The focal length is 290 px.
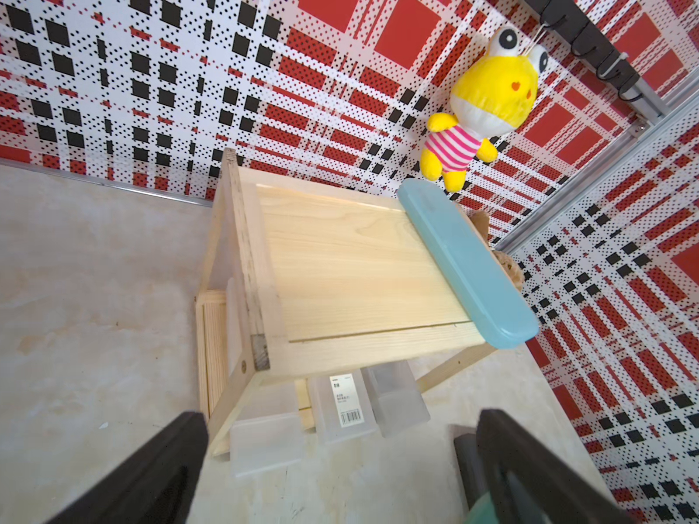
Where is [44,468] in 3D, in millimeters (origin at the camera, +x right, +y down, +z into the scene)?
(-263, 166, 246)

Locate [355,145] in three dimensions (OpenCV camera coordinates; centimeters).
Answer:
(1.1, -20.2, 54.1)

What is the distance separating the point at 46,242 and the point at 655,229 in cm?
103.0

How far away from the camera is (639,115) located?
585mm

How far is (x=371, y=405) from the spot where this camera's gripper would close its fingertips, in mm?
333

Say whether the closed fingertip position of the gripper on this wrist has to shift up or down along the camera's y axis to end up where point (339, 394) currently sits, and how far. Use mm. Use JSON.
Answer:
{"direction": "down", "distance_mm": 104}

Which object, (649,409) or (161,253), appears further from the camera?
(649,409)

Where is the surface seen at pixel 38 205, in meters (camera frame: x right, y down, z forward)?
(-0.402, -0.069, 0.367)

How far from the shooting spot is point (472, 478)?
42.3 centimetres

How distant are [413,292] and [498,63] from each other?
0.33 meters

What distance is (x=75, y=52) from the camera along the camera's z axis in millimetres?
341

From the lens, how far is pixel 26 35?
319 millimetres

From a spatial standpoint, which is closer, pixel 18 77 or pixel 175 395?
pixel 175 395

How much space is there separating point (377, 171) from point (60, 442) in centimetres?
57.1

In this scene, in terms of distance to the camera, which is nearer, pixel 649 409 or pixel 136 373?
pixel 136 373

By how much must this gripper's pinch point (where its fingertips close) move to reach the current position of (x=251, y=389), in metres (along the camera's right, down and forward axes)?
(-0.054, 0.020, 0.075)

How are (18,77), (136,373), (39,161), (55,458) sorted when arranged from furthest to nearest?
1. (39,161)
2. (18,77)
3. (136,373)
4. (55,458)

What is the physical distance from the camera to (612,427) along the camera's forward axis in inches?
25.31

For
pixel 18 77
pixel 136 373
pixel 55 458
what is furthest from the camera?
pixel 18 77

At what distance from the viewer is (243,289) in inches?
7.03

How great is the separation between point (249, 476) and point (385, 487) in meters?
0.17

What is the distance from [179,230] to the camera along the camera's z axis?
0.45m

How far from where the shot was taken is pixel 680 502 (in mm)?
553

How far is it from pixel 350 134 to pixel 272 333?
0.43m

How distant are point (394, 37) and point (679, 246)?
2.151 ft

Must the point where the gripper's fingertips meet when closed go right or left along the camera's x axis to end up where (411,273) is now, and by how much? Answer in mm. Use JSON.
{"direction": "right", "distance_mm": 64}

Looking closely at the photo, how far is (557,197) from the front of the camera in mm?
765
